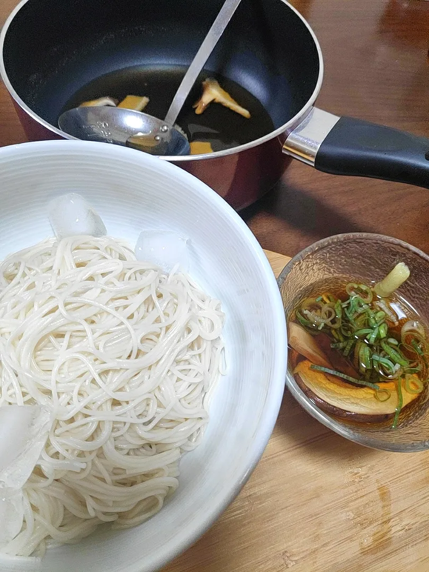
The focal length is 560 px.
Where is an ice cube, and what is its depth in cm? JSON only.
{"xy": [74, 216], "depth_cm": 30.6}
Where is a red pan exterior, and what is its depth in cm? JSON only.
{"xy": [213, 171], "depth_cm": 30.0}
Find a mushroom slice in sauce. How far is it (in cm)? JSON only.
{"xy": [217, 98], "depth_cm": 39.7}
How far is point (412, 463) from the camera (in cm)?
30.4
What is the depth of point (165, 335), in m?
0.294
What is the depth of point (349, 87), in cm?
46.8
